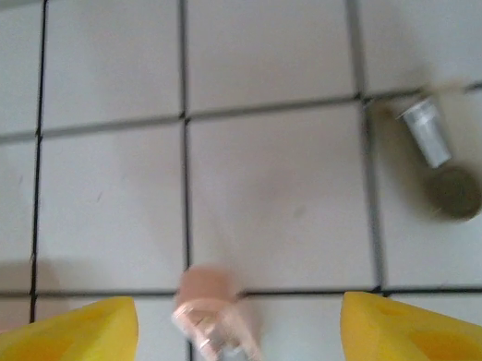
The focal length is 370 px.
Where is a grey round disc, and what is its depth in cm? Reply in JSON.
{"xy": [456, 192], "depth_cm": 16.4}
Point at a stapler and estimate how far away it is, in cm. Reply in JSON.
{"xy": [216, 332], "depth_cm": 15.6}
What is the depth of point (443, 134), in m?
0.181
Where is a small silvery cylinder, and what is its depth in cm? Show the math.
Location: (426, 129)
Edge pixels: (414, 103), (446, 162)
Size in the image = √((446 - 414)² + (162 - 103)²) = 67 px
True size ≈ 3.5 cm
Depth = focal length · true size / size in the image = 370 · 3.5 / 67 = 19.3 cm
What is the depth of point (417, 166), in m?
0.181
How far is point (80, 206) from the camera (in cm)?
22.1
